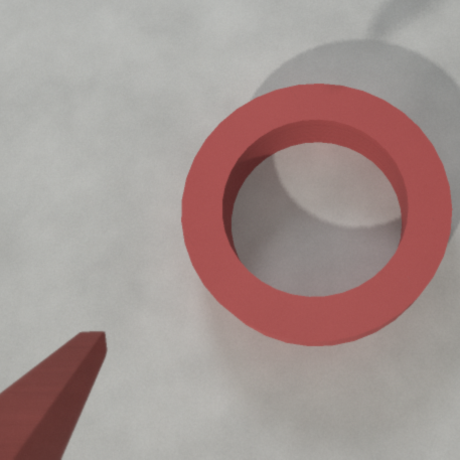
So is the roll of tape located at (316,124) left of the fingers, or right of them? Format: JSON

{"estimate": "right"}

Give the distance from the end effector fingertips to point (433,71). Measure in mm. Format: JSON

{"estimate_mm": 178}

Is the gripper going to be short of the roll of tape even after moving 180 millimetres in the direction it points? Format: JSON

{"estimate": false}

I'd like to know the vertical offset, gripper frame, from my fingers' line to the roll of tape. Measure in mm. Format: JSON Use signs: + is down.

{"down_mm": -34}

